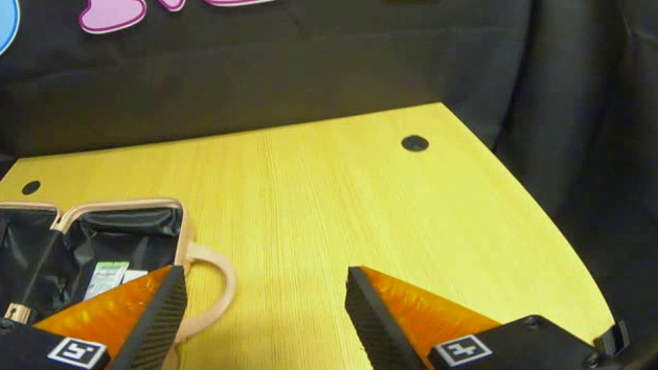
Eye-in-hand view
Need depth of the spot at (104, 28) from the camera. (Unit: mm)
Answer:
Its depth is about 371mm.
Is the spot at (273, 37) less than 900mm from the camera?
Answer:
yep
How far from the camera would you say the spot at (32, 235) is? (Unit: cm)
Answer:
Roughly 37.3cm from the viewpoint.
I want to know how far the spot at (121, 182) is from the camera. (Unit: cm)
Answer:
57.9cm, roughly.
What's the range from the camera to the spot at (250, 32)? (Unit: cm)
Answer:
Roughly 47.8cm from the viewpoint.
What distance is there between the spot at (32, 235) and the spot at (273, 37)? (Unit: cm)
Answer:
Straight line: 56.0cm.
